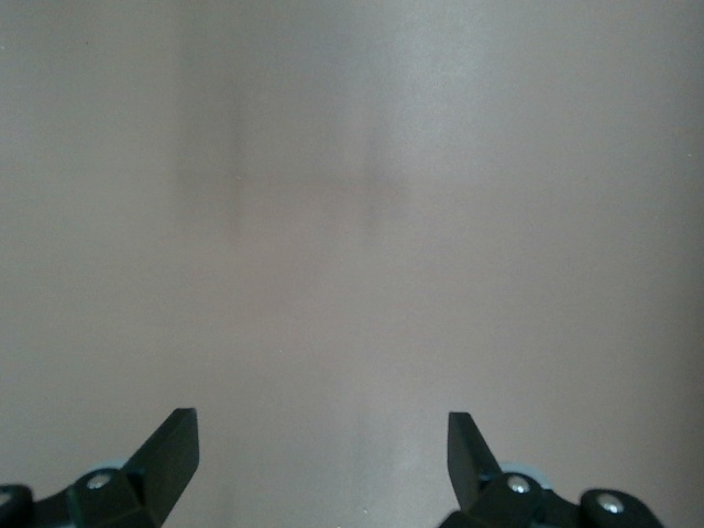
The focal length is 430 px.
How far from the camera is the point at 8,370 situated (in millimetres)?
318

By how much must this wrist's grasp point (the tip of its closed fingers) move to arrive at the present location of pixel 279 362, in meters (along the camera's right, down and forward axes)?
(-0.044, 0.012, 0.151)

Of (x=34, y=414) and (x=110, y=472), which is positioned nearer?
(x=110, y=472)

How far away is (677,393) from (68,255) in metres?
0.462

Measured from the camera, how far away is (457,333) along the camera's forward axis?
312 mm

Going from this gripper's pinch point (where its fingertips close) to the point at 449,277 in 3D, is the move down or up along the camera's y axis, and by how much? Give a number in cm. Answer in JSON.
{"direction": "up", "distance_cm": 5.1}

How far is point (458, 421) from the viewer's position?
137mm

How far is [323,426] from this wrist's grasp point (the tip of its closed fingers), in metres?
0.163

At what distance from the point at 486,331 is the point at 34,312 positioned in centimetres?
33.8

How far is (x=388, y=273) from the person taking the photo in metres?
0.312

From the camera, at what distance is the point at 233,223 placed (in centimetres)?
31.3

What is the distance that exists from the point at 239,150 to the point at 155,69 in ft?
0.284

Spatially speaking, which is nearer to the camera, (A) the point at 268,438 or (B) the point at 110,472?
(B) the point at 110,472

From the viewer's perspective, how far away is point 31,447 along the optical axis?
1.046 feet

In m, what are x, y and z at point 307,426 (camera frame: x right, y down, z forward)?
(-0.035, 0.119, 0.315)

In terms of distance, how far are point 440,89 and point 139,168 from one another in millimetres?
229

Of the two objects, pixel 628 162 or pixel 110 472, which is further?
pixel 628 162

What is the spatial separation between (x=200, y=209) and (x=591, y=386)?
1.036 ft

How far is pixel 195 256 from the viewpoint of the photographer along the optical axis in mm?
314

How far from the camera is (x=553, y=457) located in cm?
31.2

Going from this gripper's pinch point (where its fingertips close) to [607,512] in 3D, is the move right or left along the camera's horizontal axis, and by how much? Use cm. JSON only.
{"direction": "right", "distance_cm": 6.6}

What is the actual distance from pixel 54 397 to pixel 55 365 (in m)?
0.024

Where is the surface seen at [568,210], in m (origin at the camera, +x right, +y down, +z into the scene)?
(0.155, -0.040, 0.308)

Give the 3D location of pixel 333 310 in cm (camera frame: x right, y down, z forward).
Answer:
(-1.5, 3.3, 31.3)

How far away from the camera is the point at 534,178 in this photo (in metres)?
0.308
